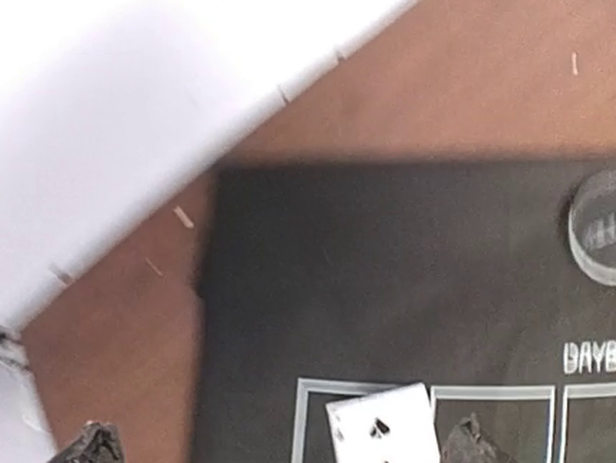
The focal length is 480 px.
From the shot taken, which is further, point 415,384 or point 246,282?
point 246,282

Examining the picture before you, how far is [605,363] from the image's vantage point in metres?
0.24

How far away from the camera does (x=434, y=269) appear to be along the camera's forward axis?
0.939 ft

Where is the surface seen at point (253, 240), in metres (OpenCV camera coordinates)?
(-0.037, 0.006, 0.328)

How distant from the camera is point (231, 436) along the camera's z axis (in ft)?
0.94

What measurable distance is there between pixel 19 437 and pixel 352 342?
1.028 ft

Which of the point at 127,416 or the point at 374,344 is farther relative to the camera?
the point at 127,416

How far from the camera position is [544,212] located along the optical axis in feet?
0.90

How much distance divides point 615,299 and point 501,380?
0.08m

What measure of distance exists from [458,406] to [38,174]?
1.010 ft

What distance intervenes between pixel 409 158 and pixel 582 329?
155 mm

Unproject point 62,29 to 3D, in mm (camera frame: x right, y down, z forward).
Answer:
(-138, -114, 232)

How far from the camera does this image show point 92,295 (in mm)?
368

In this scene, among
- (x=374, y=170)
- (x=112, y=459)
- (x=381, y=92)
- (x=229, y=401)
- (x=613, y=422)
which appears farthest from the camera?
(x=381, y=92)

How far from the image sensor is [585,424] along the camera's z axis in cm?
23.0

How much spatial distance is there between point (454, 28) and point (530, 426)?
28.3 cm

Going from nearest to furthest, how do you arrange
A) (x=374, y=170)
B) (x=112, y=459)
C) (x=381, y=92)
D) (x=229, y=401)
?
(x=112, y=459) → (x=229, y=401) → (x=374, y=170) → (x=381, y=92)

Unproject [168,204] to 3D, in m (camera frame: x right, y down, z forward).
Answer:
(-0.110, -0.021, 0.371)

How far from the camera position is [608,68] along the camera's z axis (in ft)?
0.95

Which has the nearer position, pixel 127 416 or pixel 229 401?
pixel 229 401

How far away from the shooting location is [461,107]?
318mm

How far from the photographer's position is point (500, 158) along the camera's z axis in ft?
0.97

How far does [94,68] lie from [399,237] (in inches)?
8.55
